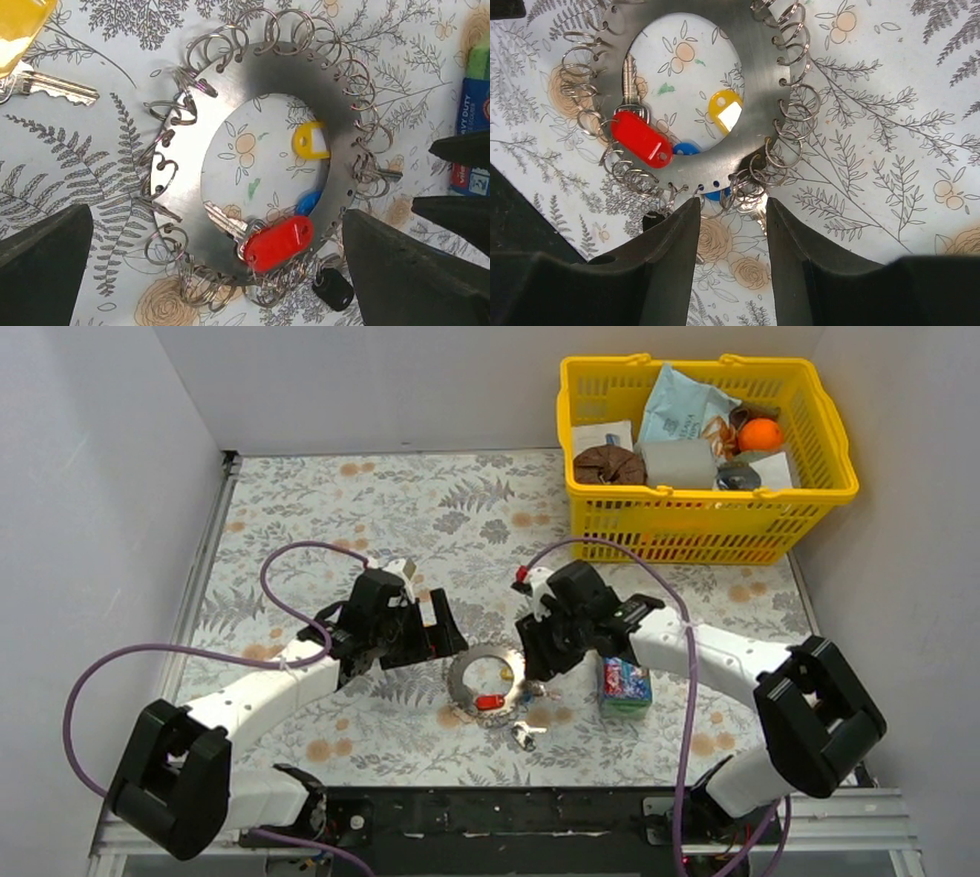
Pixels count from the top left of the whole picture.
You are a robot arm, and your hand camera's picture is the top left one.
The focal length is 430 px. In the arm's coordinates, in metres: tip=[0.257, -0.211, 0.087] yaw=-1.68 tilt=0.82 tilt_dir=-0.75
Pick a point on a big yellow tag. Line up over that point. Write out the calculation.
Big yellow tag: pixel (2, 16)
Where the gripper would land: (137, 174)
Error right in the picture ~ -0.052 m
Error up in the picture ~ 0.069 m
Picture right, in the arm's axes = (cos(yaw), sin(yaw)) = (cos(-1.68), sin(-1.68)) = (-0.109, -0.994)
Picture up, in the arm's axes = (-sin(yaw), cos(yaw)) = (0.994, -0.109)
Move = error right * picture right + error up * picture up = -0.052 * (-0.109, -0.994) + 0.069 * (0.994, -0.109) = (0.074, 0.044) m
New position = tip + move = (0.257, -0.211) + (0.074, 0.044) = (0.331, -0.167) m
Length of the move = sqrt(0.074**2 + 0.044**2) = 0.086 m
Lined up before moving (within 0.02 m)? 0.086 >= 0.02, so no
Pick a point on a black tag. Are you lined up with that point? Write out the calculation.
Black tag: pixel (335, 289)
Where the gripper would land: (137, 174)
Error right in the picture ~ 0.141 m
Error up in the picture ~ -0.102 m
Picture right, in the arm's axes = (cos(yaw), sin(yaw)) = (cos(-1.68), sin(-1.68)) = (-0.109, -0.994)
Picture up, in the arm's axes = (-sin(yaw), cos(yaw)) = (0.994, -0.109)
Move = error right * picture right + error up * picture up = 0.141 * (-0.109, -0.994) + (-0.102) * (0.994, -0.109) = (-0.117, -0.129) m
New position = tip + move = (0.257, -0.211) + (-0.117, -0.129) = (0.140, -0.340) m
Length of the move = sqrt((-0.117)**2 + (-0.129)**2) = 0.174 m
Lined up (within 0.02 m)? 0.174 >= 0.02, so no
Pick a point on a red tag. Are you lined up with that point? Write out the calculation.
Red tag: pixel (279, 241)
Where the gripper would land: (137, 174)
Error right in the picture ~ 0.083 m
Error up in the picture ~ -0.051 m
Picture right, in the arm's axes = (cos(yaw), sin(yaw)) = (cos(-1.68), sin(-1.68)) = (-0.109, -0.994)
Picture up, in the arm's axes = (-sin(yaw), cos(yaw)) = (0.994, -0.109)
Move = error right * picture right + error up * picture up = 0.083 * (-0.109, -0.994) + (-0.051) * (0.994, -0.109) = (-0.060, -0.077) m
New position = tip + move = (0.257, -0.211) + (-0.060, -0.077) = (0.197, -0.288) m
Length of the move = sqrt((-0.060)**2 + (-0.077)**2) = 0.098 m
Lined up (within 0.02 m)? 0.098 >= 0.02, so no
